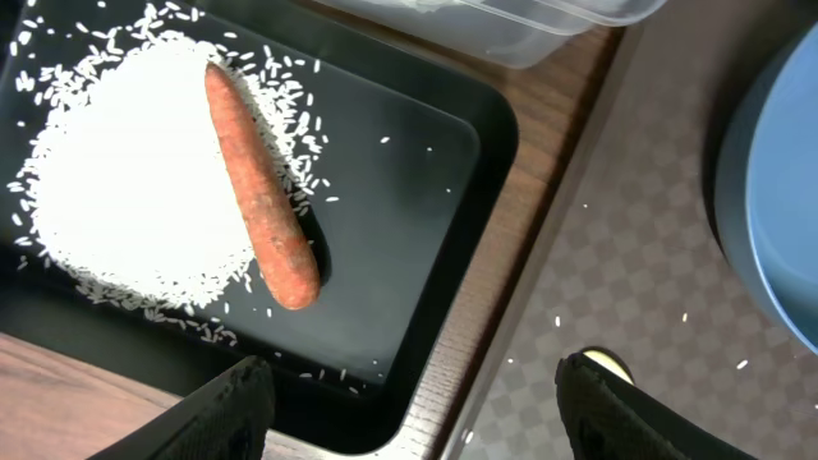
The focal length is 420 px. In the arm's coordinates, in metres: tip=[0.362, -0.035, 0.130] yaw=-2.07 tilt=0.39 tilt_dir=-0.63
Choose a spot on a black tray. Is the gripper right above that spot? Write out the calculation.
Black tray: at (396, 235)
Spot straight below the gripper: (396, 275)
Error right in the picture ≈ -0.001 m
Error up in the picture ≈ 0.022 m
Picture right, in the arm's axes = (cos(yaw), sin(yaw)) = (cos(-2.07), sin(-2.07)) = (-0.479, -0.878)
Picture up, in the arm's axes = (-sin(yaw), cos(yaw)) = (0.878, -0.479)
Move = error right × picture right + error up × picture up = -0.001 × (-0.479, -0.878) + 0.022 × (0.878, -0.479) = (0.020, -0.010) m
New position = tip + move = (0.362, -0.035) + (0.020, -0.010) = (0.382, -0.045) m
Length of the move = √(0.020² + (-0.010)²) = 0.022 m
Lined up (within 0.02 m)? 0.022 ≥ 0.02, so no
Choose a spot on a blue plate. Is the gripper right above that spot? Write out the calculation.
Blue plate: at (768, 160)
Spot straight below the gripper: (396, 275)
Error right in the picture ≈ 0.205 m
Error up in the picture ≈ 0.067 m
Picture right, in the arm's axes = (cos(yaw), sin(yaw)) = (cos(-2.07), sin(-2.07)) = (-0.479, -0.878)
Picture up, in the arm's axes = (-sin(yaw), cos(yaw)) = (0.878, -0.479)
Move = error right × picture right + error up × picture up = 0.205 × (-0.479, -0.878) + 0.067 × (0.878, -0.479) = (-0.039, -0.212) m
New position = tip + move = (0.362, -0.035) + (-0.039, -0.212) = (0.323, -0.247) m
Length of the move = √((-0.039)² + (-0.212)²) = 0.216 m
Lined up (within 0.02 m)? 0.216 ≥ 0.02, so no
